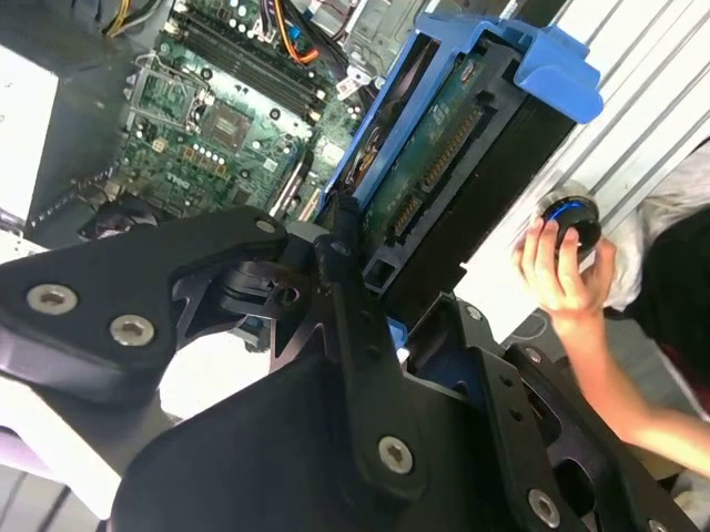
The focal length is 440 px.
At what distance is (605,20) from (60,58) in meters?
0.469

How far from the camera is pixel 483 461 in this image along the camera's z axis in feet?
0.251

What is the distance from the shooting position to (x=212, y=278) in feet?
0.325

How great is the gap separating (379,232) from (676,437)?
2.438 ft

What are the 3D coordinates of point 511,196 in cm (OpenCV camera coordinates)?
(4.0, -1.7, 11.2)

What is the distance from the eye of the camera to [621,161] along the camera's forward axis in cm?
48.2

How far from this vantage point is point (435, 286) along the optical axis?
0.127m

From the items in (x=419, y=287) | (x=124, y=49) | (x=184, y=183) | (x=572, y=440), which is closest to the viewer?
(x=572, y=440)

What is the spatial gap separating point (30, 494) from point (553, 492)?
1.545 m

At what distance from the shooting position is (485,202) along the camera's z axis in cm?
11.3

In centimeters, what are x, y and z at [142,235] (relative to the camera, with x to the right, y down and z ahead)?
(-4.1, -0.6, 8.5)

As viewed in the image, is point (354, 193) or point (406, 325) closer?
point (406, 325)

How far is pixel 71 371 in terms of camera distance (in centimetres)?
6.1

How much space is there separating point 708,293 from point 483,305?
39.1 cm

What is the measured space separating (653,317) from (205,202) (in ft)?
2.573

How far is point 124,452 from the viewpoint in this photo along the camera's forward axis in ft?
0.197

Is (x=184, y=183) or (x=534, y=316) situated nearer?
(x=184, y=183)

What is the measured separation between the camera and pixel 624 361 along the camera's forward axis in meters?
1.795

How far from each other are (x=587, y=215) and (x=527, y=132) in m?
0.422

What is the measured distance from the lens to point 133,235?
8.4cm

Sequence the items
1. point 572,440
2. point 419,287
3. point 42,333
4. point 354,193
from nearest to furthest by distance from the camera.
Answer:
point 42,333, point 572,440, point 419,287, point 354,193

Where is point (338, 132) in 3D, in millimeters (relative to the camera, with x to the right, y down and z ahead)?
(-14, -135, 453)

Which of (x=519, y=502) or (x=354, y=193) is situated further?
(x=354, y=193)
